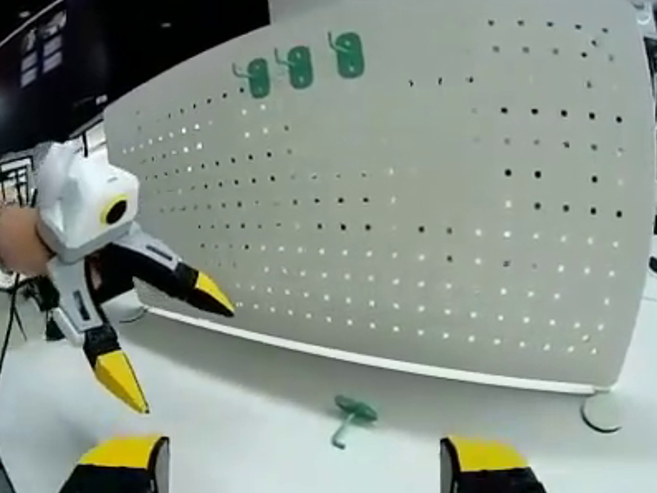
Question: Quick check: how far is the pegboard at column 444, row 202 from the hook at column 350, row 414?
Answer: 20.5cm

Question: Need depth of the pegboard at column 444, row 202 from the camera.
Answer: 29.0cm

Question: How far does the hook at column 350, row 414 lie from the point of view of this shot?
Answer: 29.0cm

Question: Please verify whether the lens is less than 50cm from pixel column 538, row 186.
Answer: yes

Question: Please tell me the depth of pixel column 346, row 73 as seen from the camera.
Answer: 29.4cm

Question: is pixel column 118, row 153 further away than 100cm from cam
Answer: no

